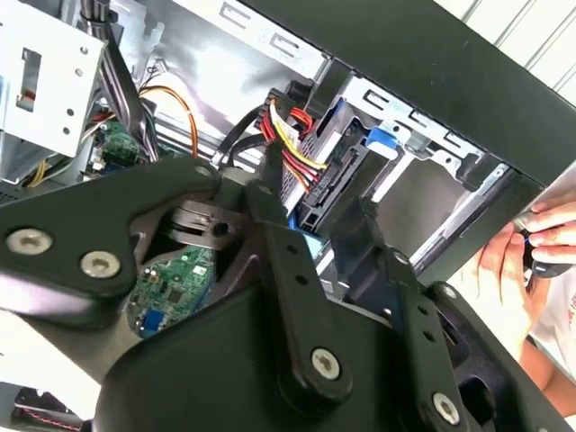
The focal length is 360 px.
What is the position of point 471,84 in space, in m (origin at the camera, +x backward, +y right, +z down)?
(-0.153, 0.080, -0.056)

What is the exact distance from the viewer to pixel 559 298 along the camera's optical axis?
587mm

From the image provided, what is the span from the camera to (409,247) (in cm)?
25.2

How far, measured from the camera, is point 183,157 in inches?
4.20

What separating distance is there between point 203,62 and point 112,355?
0.955ft

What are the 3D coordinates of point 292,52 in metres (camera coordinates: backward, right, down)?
(-0.147, 0.002, -0.067)

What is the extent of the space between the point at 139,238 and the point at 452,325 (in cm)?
9.0

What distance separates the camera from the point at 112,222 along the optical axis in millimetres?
73

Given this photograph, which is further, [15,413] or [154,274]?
[154,274]

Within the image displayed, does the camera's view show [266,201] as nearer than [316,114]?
Yes

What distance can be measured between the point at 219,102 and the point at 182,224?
24.5 centimetres

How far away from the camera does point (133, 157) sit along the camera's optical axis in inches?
13.18

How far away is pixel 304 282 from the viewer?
0.268 feet

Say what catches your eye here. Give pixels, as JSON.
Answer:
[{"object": "black wire connector", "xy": [324, 191]}]

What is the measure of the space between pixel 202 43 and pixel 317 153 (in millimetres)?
169

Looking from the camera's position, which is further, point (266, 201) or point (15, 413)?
point (15, 413)

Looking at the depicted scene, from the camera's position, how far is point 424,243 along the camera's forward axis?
21.0cm

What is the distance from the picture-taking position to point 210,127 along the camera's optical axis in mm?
337
